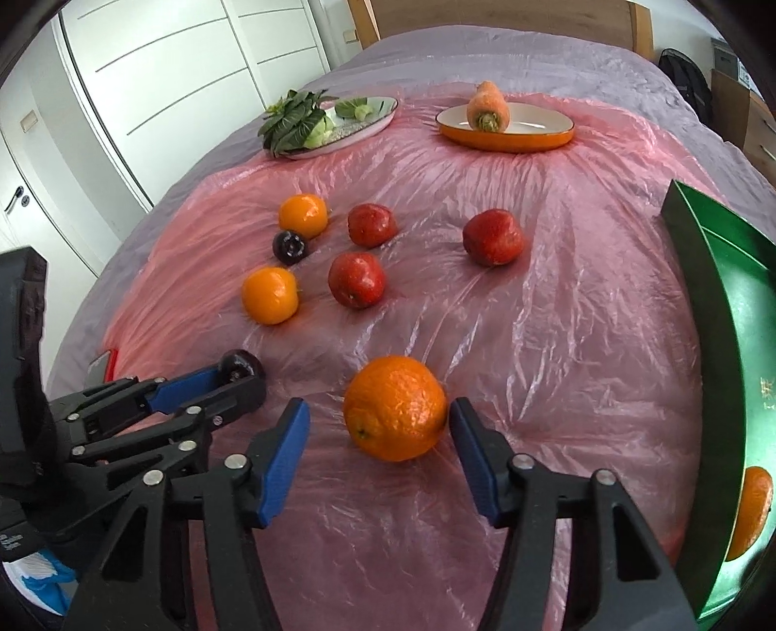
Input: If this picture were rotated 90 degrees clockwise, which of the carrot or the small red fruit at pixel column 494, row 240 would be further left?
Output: The small red fruit
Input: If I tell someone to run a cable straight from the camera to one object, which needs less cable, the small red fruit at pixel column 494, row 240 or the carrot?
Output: The small red fruit
